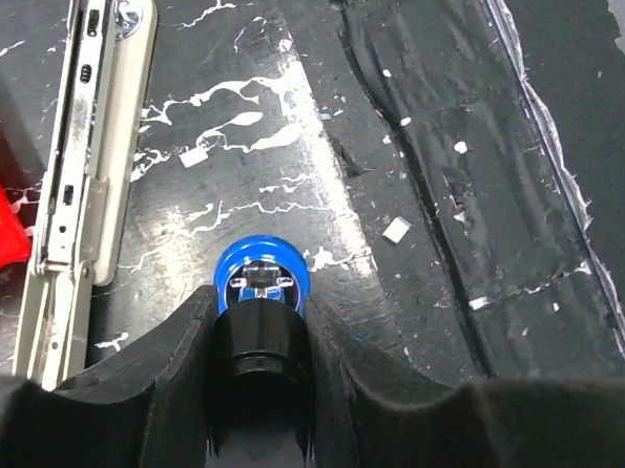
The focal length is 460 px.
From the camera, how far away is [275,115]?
0.743 ft

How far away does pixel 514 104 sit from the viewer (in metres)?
0.24

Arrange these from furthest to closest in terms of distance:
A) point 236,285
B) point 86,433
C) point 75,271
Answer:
1. point 75,271
2. point 236,285
3. point 86,433

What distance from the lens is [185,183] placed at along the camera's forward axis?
21.9cm

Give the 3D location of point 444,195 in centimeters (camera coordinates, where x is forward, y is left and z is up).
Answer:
(23.3, -6.5, 1.9)

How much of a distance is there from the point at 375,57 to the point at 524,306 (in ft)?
0.47

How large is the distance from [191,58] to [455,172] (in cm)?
14.4

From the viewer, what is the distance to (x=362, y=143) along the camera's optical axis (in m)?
0.23

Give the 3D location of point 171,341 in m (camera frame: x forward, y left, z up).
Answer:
(0.094, 0.030, -0.023)

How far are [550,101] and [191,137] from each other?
178 mm

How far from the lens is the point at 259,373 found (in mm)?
107

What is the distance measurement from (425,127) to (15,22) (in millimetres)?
217

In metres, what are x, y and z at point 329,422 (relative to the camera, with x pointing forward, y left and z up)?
(0.096, -0.003, -0.040)

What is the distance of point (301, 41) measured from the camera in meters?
0.23

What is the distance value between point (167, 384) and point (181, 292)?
0.470 ft

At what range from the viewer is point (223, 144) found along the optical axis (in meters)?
0.22

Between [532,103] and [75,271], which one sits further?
[532,103]

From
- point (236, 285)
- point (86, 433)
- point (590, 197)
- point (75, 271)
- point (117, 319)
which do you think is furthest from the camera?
point (590, 197)

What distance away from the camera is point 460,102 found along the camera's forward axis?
237 millimetres

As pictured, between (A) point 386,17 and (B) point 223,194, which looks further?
(A) point 386,17

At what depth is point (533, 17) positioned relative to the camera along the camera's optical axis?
24.1 centimetres

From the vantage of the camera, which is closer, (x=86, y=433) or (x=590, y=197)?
(x=86, y=433)

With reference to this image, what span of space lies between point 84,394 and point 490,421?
53 millimetres
